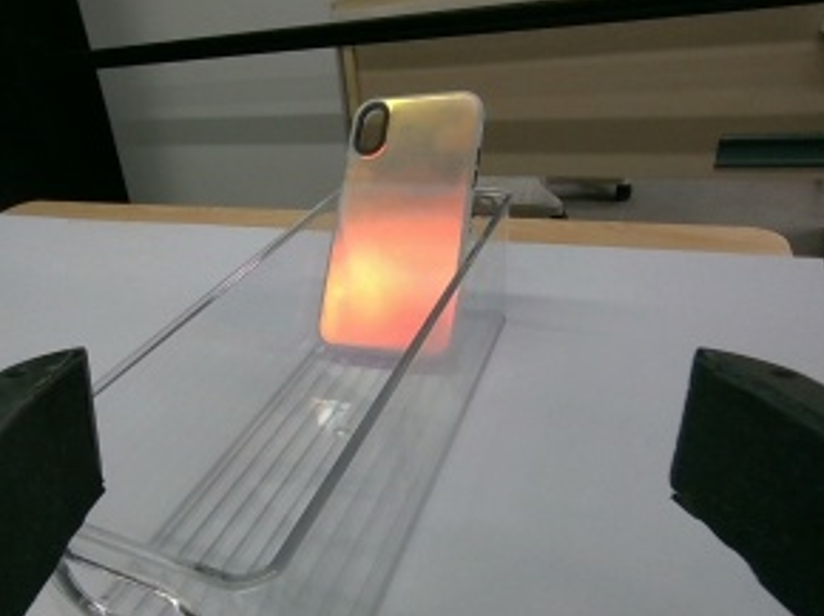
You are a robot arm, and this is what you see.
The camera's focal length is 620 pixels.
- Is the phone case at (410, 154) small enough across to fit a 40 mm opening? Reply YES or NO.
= NO.
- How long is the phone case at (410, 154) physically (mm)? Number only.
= 139
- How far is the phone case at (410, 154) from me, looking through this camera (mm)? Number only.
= 331
